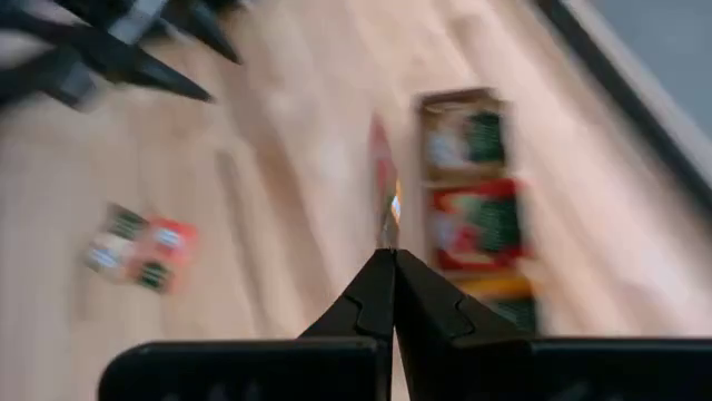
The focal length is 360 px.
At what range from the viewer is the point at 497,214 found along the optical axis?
28.9 cm

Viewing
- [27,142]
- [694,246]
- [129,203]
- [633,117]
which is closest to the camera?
[694,246]

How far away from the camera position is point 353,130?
1.336ft

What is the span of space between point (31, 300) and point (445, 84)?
0.551 metres

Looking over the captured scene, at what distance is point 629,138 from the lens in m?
0.337

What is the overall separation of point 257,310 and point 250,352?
0.357 metres

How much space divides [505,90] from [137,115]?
0.472 m

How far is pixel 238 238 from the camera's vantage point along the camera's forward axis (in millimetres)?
396

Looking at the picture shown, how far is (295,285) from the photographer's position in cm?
36.5

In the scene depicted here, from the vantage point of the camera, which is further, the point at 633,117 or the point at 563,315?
the point at 633,117

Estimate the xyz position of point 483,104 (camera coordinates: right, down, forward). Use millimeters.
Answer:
(104, -83, 310)

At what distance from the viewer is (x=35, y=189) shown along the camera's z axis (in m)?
0.488

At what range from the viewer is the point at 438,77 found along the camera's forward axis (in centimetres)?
40.5

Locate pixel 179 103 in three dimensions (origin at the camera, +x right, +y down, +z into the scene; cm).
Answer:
(-24.4, -13.0, 48.0)

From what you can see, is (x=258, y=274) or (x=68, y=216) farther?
(x=68, y=216)

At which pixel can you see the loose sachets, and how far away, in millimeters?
(140, 247), 416 millimeters

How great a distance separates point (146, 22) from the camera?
29.1 cm

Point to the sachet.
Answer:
[385,195]

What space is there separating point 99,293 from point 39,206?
6.81 inches
